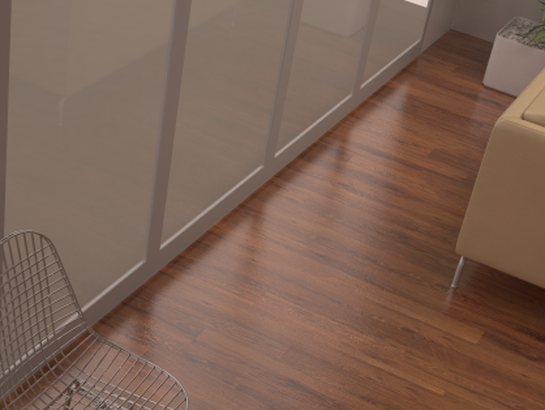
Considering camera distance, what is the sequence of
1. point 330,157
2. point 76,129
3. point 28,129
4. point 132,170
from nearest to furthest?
1. point 28,129
2. point 76,129
3. point 132,170
4. point 330,157

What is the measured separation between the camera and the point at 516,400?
434 cm

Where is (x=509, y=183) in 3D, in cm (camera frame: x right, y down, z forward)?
(94, -8, 463)

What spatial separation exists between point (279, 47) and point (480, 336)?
4.87ft

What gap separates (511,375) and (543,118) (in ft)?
3.31

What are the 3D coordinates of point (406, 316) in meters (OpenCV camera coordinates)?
(0.55, 0.46, 4.70)

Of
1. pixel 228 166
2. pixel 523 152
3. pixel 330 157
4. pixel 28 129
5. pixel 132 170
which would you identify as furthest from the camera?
pixel 330 157

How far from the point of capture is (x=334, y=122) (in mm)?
6036

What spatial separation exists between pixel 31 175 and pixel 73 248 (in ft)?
1.57

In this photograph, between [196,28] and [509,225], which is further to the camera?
[509,225]

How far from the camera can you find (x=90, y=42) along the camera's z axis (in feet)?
11.7

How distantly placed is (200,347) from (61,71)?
129 centimetres

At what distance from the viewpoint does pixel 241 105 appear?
484cm

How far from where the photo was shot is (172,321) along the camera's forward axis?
4.41 metres

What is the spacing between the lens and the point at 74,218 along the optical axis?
3.87 meters

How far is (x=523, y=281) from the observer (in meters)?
5.08

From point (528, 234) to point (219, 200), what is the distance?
1.31 m

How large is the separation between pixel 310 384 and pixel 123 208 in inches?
37.1

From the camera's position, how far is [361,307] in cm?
470

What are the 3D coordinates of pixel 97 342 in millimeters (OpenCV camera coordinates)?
(-650, 509, 4221)

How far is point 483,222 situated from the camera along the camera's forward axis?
4.75 m

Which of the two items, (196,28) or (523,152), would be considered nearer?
(196,28)
